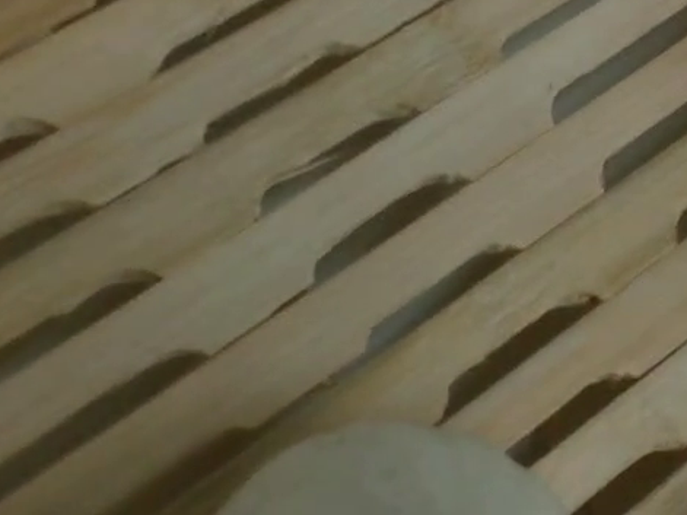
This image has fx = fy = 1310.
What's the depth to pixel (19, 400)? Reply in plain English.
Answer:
7.7 in.
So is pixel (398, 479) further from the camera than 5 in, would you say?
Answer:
Yes.
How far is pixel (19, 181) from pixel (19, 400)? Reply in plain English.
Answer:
1.4 in or so.
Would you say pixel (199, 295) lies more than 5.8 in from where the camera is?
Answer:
Yes.
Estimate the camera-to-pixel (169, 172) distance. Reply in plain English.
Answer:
Pixel (169, 172) sits about 8.4 in away.
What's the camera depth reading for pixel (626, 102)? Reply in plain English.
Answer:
I'd say 8.7 in.
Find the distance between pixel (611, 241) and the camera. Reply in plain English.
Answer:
8.4 in from the camera.
